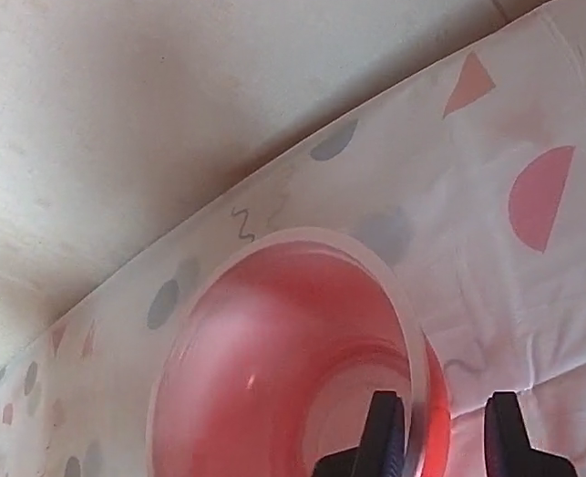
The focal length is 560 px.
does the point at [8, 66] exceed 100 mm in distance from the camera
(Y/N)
Y
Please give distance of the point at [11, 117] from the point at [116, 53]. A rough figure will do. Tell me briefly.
Best guess: 82 mm.
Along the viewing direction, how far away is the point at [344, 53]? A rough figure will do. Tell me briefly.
Approximately 293 mm.
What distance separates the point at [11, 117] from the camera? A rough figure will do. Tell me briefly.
Maybe 305 mm.
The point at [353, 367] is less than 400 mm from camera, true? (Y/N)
Y
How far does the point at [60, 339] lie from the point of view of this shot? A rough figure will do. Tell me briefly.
Roughly 439 mm from the viewpoint.
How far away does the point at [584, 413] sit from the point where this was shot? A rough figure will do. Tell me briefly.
Maybe 136 mm.
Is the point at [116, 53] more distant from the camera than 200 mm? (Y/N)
Y
